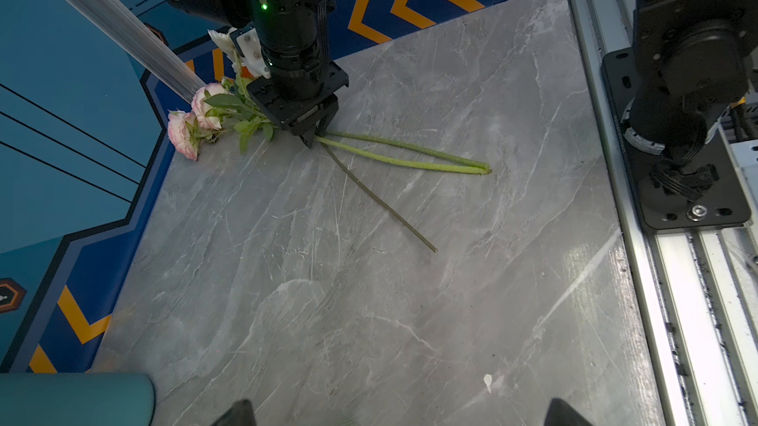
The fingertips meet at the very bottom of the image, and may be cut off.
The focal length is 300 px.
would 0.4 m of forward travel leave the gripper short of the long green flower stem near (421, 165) No
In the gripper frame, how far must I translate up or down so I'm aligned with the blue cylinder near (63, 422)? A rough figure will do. 20 cm down
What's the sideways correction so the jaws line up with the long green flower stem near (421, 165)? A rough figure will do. 3 cm right
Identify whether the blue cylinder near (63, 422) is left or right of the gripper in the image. Left
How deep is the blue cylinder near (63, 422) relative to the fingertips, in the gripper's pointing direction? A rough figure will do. About 14 cm
